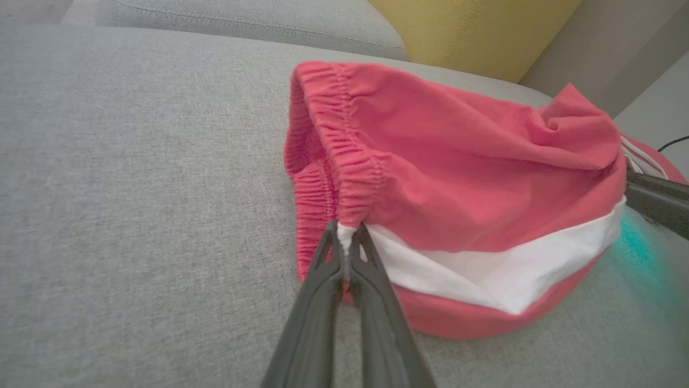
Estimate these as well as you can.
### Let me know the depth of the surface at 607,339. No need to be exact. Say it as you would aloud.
One hundred sixty-five millimetres.

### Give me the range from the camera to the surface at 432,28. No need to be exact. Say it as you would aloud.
Five hundred fifty-nine millimetres.

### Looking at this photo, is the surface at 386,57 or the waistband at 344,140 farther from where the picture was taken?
The surface at 386,57.

